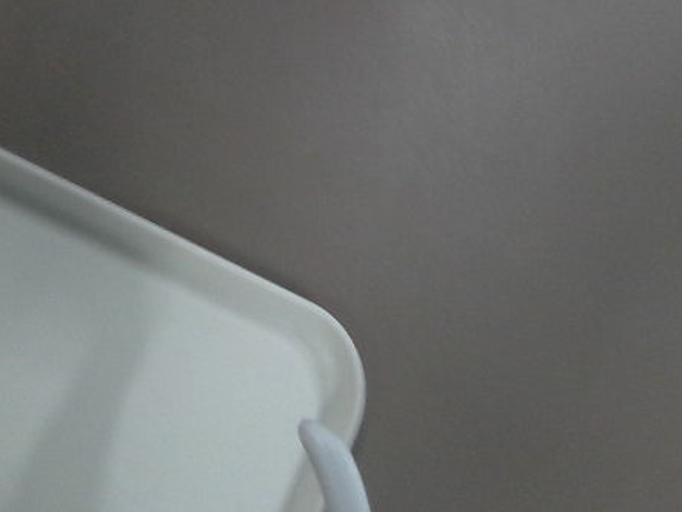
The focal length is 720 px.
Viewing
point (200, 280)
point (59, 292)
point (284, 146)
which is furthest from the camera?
point (284, 146)

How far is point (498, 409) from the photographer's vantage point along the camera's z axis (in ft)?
0.97

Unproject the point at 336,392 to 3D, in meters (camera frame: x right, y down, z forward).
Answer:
(-0.002, 0.050, 0.259)

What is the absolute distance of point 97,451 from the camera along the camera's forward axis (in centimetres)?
22.1

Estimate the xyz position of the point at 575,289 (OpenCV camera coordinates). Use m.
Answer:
(0.105, 0.015, 0.324)

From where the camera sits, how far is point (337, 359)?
0.852 ft

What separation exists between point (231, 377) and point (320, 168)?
85 millimetres

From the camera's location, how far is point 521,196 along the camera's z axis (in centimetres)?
31.7

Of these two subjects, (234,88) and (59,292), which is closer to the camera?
(59,292)

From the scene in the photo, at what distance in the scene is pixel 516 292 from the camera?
1.012 feet

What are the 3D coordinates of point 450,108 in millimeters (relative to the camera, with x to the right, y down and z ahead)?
(46, -62, 305)

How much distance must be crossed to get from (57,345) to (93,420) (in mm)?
26

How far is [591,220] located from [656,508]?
5.33 inches

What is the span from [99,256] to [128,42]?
0.07 m

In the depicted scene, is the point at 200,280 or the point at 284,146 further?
the point at 284,146

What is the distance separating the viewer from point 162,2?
25.1cm

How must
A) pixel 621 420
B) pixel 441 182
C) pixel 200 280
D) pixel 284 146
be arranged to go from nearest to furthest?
pixel 200 280 < pixel 284 146 < pixel 441 182 < pixel 621 420

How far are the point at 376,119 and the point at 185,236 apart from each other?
3.65 inches

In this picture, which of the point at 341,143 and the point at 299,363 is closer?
the point at 299,363

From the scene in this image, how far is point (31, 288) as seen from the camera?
0.22 m

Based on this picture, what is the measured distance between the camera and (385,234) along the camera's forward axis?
0.28 meters

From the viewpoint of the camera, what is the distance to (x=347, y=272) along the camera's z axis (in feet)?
0.89

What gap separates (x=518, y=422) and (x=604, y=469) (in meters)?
0.05
